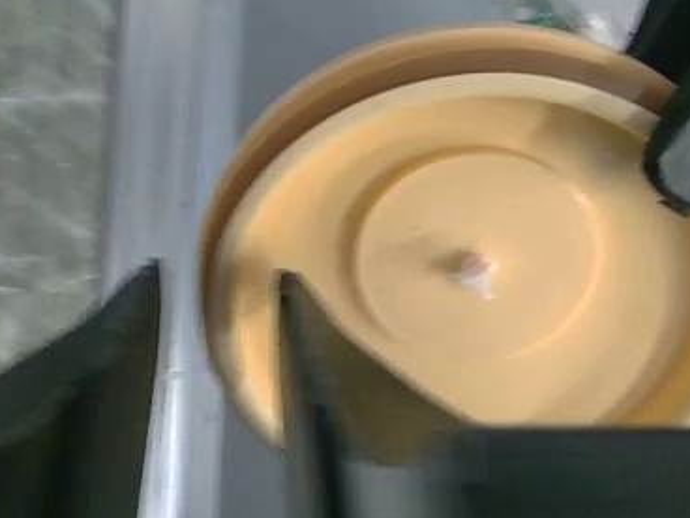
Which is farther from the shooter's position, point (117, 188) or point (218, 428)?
point (218, 428)

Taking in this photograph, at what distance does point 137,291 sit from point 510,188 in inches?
2.93

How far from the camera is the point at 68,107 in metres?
0.341

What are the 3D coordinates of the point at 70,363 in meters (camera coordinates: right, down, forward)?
(-0.035, 0.013, 0.092)

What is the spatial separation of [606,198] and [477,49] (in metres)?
0.042

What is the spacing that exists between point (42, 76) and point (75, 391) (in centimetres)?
28.7

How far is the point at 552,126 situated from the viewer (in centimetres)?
14.1

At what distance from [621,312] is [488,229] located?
0.112 feet

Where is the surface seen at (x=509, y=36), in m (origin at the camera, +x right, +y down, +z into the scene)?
(0.028, -0.039, 0.130)

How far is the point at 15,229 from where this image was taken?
31.8cm

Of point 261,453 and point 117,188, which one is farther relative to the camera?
point 261,453

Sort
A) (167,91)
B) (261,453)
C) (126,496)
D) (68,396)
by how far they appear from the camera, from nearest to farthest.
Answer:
(68,396) < (126,496) < (167,91) < (261,453)

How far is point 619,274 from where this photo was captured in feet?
0.517

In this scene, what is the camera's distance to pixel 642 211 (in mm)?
150

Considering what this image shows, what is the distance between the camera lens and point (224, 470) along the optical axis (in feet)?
1.445

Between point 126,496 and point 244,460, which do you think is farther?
point 244,460

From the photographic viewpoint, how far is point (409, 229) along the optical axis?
15.0 cm

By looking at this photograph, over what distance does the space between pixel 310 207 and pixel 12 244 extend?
0.224 m

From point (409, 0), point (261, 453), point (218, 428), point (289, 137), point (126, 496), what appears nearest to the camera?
point (126, 496)

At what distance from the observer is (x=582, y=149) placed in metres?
0.144

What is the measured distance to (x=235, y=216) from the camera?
0.453 feet

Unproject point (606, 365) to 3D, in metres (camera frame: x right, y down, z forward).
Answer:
(0.055, 0.022, 0.165)

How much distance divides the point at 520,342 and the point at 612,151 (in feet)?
0.146
